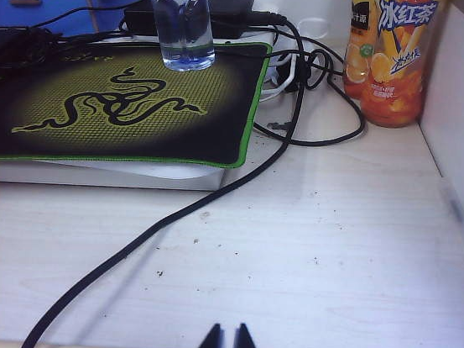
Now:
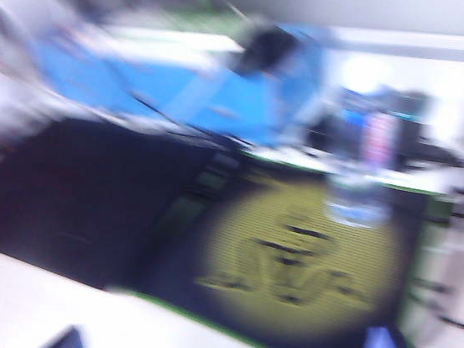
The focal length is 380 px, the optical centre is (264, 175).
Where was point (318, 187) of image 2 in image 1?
[145, 55]
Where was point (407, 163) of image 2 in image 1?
[239, 34]
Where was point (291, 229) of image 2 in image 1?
[117, 81]
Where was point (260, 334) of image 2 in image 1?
[77, 150]
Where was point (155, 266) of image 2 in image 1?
out of view
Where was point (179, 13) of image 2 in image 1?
out of view
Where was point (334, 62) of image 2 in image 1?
out of view
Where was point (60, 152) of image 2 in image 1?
out of view
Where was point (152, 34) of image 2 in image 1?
out of view
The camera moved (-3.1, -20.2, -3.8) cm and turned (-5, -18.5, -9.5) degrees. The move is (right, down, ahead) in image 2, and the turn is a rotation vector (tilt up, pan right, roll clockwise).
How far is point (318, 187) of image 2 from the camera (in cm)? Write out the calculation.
Same point in image 1: (145, 55)
Lens distortion: small
Without the rotation = (145, 55) rotated by (5, 18.5, 9.5) degrees = (293, 15)
Shift in y = 15 - 187 = -172 px
Pixels from centre = 15 - 175 = -160 px
Depth = (focal length · move down - pixels from centre · move ahead) / shift = (380 · (-20.2) - (-160) · (-3.8)) / (-172) = (-7676 - 608) / (-172) = -8284 / (-172) = 48.2 cm
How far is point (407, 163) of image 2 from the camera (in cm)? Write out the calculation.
Same point in image 1: (239, 34)
Lens distortion: small
Without the rotation = (239, 34) rotated by (5, 18.5, 9.5) degrees = (394, -4)
Shift in y = -4 - 163 = -167 px
Pixels from centre = -4 - 175 = -179 px
Depth = (focal length · move down - pixels from centre · move ahead) / shift = (380 · (-20.2) - (-179) · (-3.8)) / (-167) = (-7676 - 680.2) / (-167) = -8356.2 / (-167) = 50.0 cm
